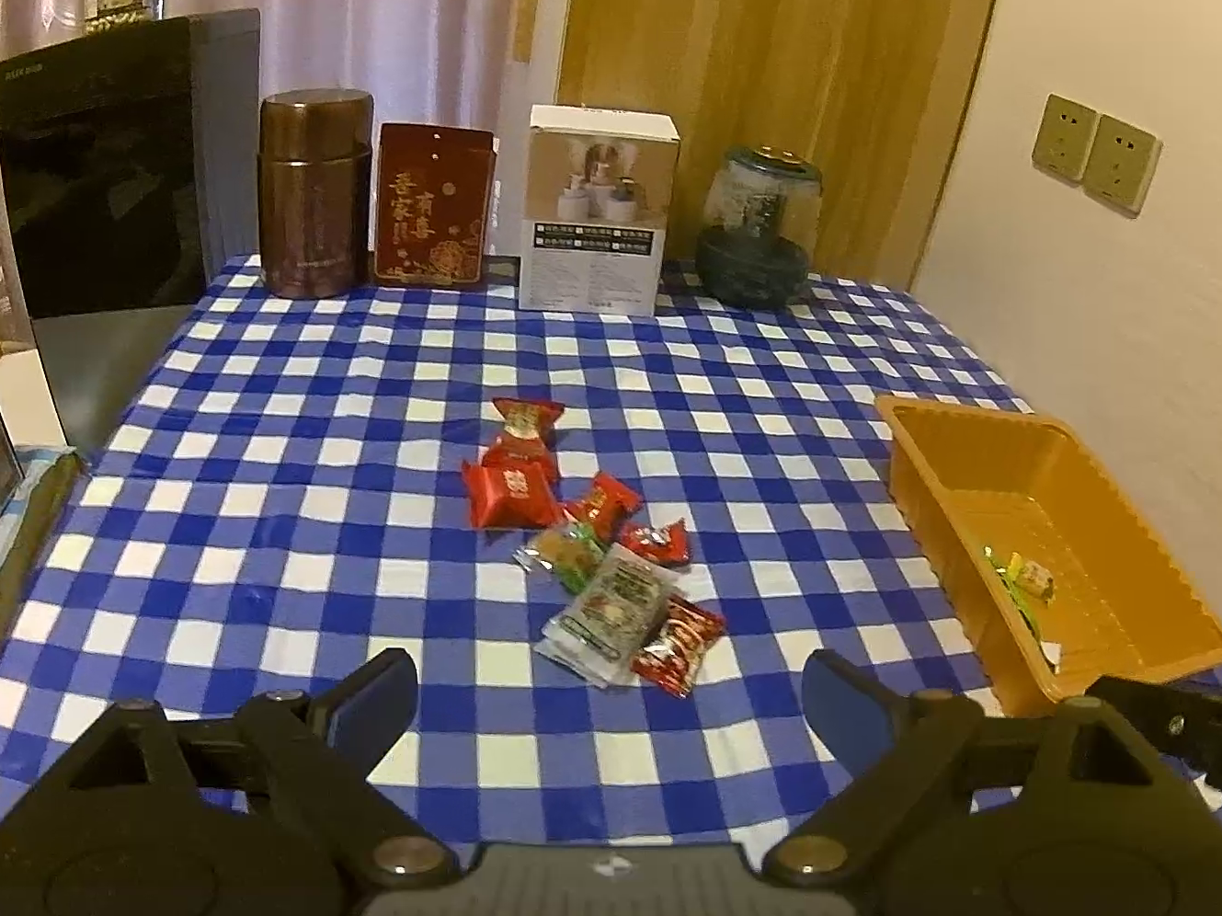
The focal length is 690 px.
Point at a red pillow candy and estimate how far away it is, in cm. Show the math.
Pixel: (508, 496)
Endpoints: (468, 496), (553, 494)
Span in the image = √((553 - 468)² + (496 - 494)²) = 85 px
True span ≈ 5.3 cm
Distance = focal length × true span / span in the image = 690 × 5.3 / 85 = 43.0 cm
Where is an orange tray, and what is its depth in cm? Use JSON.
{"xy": [978, 479], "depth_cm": 50.4}
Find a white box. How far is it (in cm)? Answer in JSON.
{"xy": [600, 168], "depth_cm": 55.6}
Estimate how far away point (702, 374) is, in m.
0.588
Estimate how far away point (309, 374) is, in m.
0.503
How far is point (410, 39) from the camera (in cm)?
119.1
